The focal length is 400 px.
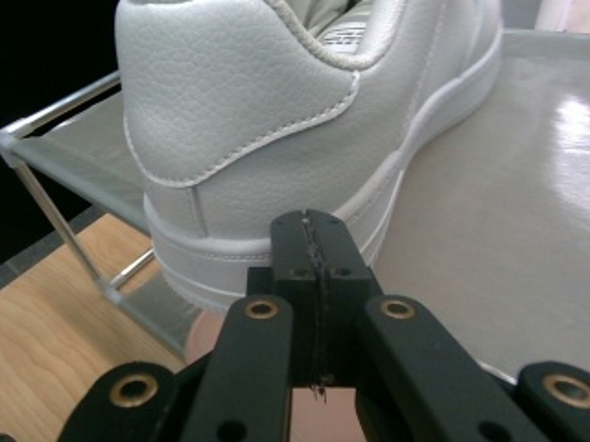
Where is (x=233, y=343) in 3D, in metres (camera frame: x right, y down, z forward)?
(-0.010, 0.019, 0.062)

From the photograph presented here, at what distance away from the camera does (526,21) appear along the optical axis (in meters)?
1.334

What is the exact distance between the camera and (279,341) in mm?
64

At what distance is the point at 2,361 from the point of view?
0.357 metres

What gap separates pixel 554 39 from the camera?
0.841ft

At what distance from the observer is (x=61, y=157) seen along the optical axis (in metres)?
0.242

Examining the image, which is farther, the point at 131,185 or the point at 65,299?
the point at 65,299

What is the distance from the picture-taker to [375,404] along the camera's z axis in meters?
0.072

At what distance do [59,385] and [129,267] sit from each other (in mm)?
125

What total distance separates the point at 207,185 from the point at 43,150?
0.211 meters

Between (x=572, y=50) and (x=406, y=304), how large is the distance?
258 millimetres

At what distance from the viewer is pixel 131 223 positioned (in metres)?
0.191

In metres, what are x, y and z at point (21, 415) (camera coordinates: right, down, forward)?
(-0.228, 0.162, 0.318)

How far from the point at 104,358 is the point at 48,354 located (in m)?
0.058

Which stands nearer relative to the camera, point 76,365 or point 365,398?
point 365,398

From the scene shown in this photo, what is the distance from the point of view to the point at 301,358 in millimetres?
80

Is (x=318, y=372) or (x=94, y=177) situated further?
(x=94, y=177)

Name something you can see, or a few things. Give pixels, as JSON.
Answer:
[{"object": "white shoe", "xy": [268, 139]}]
